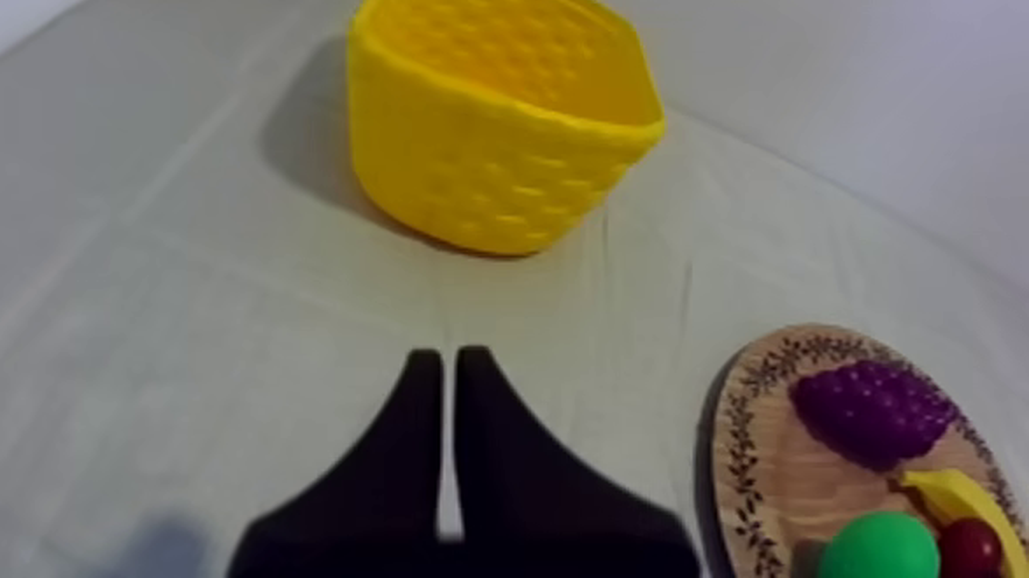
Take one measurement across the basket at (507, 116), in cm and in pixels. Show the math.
True span ≈ 17.3 cm
Edges: (350, 37), (622, 174)
Apparent span = √((622 − 350)² + (174 − 37)²) = 305 px
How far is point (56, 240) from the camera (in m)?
0.35
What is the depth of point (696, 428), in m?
0.38
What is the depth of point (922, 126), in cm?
62.0
